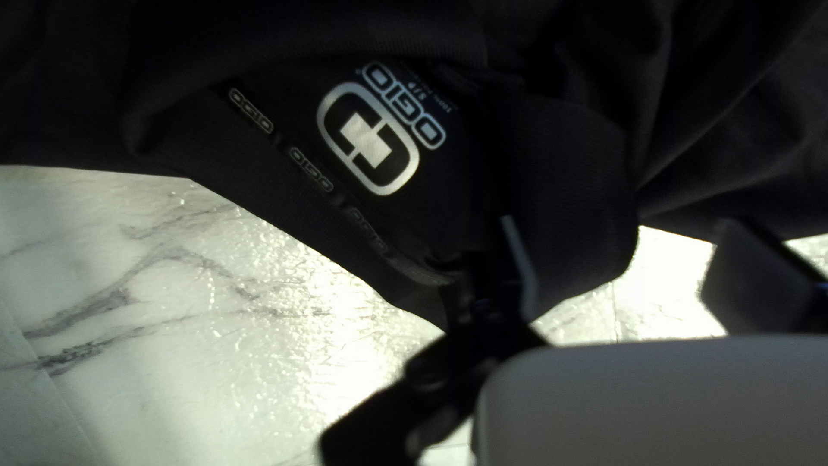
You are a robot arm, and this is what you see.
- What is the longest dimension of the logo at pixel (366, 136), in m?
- 0.038m.
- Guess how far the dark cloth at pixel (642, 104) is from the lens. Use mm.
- 158mm.
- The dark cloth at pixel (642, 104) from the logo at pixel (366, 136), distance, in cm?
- 9.4cm.
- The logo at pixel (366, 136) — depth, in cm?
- 15.3cm.
